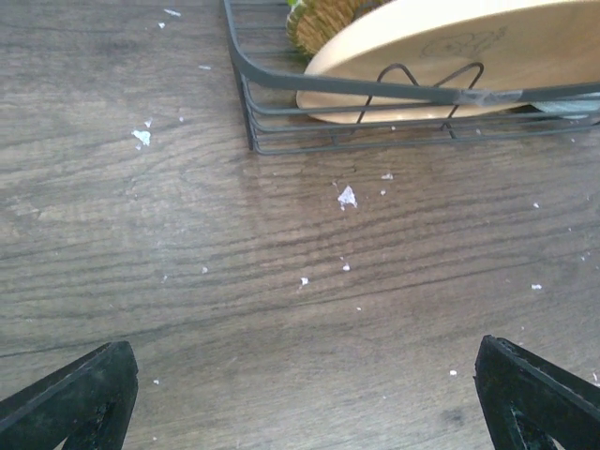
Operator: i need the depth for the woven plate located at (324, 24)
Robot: 10.6in.
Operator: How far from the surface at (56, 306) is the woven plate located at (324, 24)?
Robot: 10.3in.
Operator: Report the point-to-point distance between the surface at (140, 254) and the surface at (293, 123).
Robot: 6.3in.
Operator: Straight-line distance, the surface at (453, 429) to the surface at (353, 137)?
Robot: 9.1in.
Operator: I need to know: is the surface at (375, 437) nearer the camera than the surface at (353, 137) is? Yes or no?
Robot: Yes.
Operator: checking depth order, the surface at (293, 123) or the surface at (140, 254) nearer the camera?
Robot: The surface at (140, 254).
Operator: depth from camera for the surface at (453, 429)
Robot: 9.3in.
